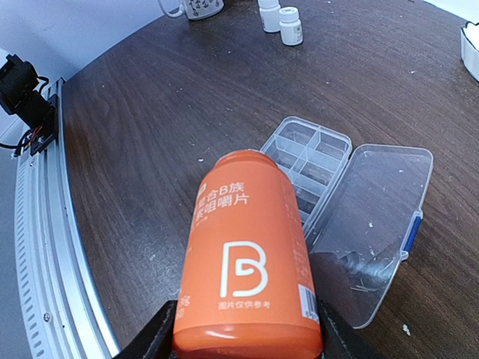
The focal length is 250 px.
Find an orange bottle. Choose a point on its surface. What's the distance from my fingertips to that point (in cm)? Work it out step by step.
Where the fingertips would meet: at (247, 313), depth ≈ 9.2 cm
Orange bottle: at (247, 301), depth ≈ 6.6 cm
Forward = object depth - fingertip depth = 6.6 - 9.2 = -2.6 cm
Right of the fingertips ≈ 0.0 cm
Down from the fingertips ≈ -2.0 cm
Distance = √(forward² + right² + down²) = √((-2.6)² + 0.0² + (-2.0)²) = 3.3 cm
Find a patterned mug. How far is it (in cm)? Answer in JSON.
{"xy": [197, 9], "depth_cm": 42.5}
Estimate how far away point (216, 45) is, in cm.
36.4
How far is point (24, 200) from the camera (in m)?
0.290
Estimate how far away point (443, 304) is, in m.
0.123
